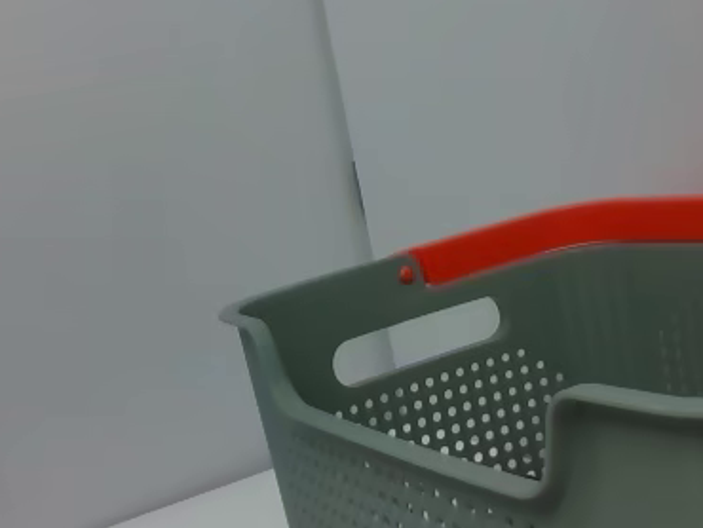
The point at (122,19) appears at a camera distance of 87.2 centimeters.
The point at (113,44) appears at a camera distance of 87.1 centimeters.
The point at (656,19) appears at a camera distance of 66.5 centimeters.
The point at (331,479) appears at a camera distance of 50.5 centimeters.
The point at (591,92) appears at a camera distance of 72.1 centimeters.
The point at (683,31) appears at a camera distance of 65.2 centimeters.
